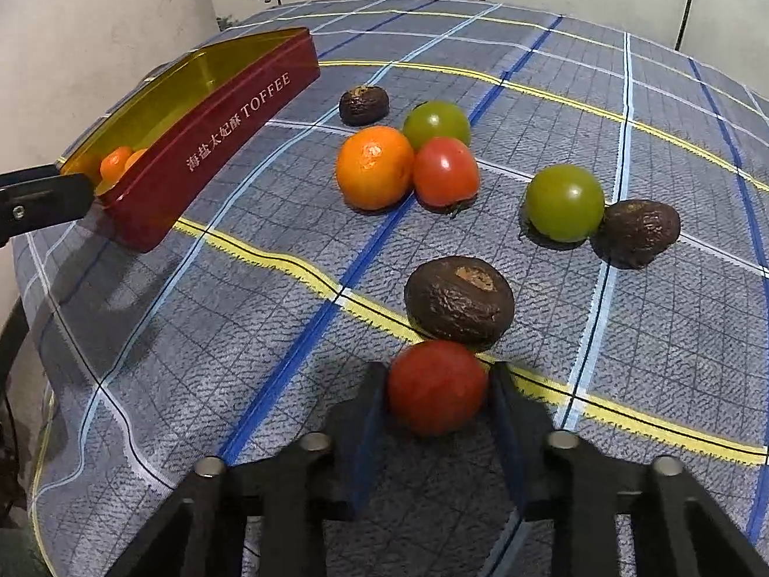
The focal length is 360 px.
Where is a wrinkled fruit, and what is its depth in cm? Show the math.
Location: (460, 299)
Edges: (406, 282), (513, 315)
Apparent span = sqrt((513 - 406)^2 + (315 - 282)^2) = 112 px
True span: about 3.9 cm
Distance = focal length * true span / apparent span = 360 * 3.9 / 112 = 12.5 cm
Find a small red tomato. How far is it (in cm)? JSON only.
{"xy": [437, 383], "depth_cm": 10.0}
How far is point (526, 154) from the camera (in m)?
0.20
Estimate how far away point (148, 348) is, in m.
0.14
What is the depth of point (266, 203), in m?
0.19
